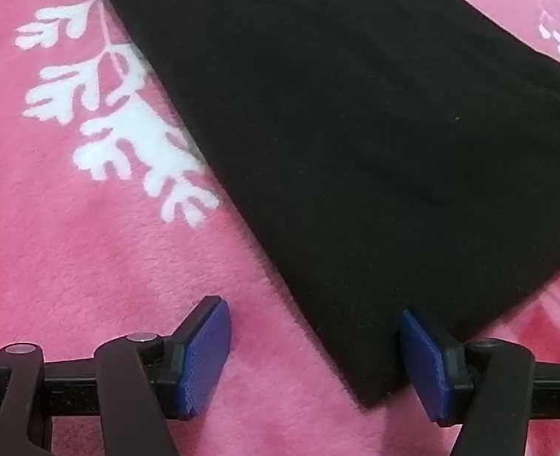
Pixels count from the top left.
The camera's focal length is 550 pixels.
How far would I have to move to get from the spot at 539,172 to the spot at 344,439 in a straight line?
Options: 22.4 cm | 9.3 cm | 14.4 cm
14.4 cm
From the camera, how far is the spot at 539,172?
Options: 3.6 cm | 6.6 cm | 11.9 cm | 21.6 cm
21.6 cm
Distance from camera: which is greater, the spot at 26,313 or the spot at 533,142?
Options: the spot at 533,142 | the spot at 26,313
the spot at 533,142
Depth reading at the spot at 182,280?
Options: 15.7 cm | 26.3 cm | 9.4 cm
15.7 cm
